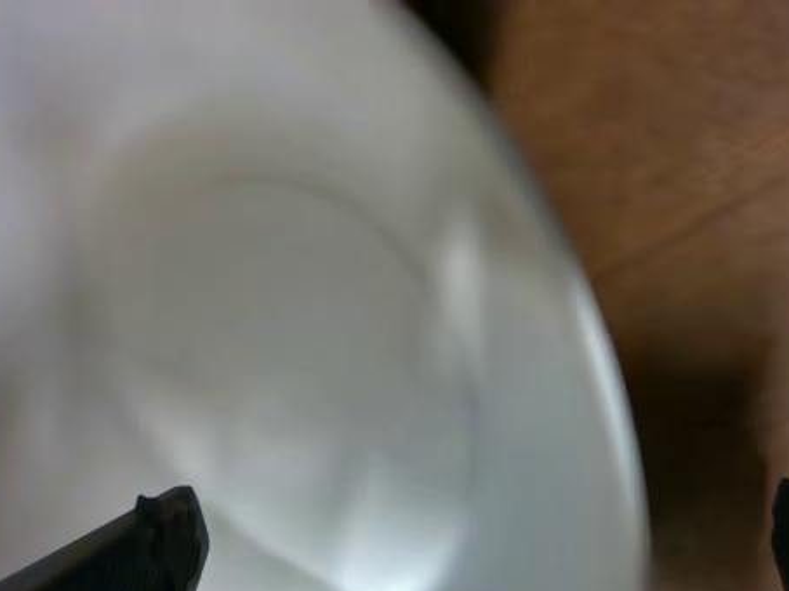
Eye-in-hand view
How far up or down in the gripper frame must the TCP shift to be aligned with the white bowl at <261, 310> in inches? Answer: up 0.4
How far ahead of the fingertips is the white bowl at <261, 310>, measured along the gripper's pointing direction in inches? Leave out the unit. Answer: 2.4
How should I move, left or right, to get my gripper in line with the white bowl at <261, 310>? Answer: left
